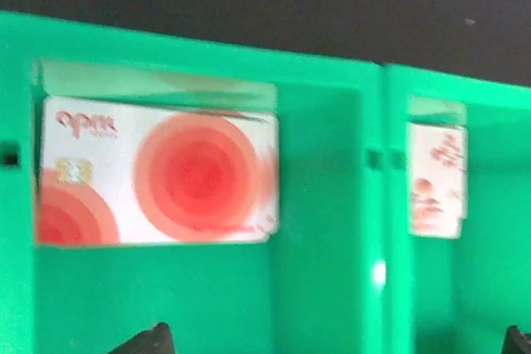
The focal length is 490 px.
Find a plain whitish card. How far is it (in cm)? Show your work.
Pixel: (438, 146)
Endpoints: (437, 125), (437, 237)
Size in pixels = 237 - 125 = 112 px
True size ≈ 6.3 cm
Depth = focal length · true size / size in pixels = 490 · 6.3 / 112 = 27.6 cm
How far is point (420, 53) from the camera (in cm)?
29.3
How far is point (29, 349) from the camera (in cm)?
12.3
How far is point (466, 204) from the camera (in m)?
0.295
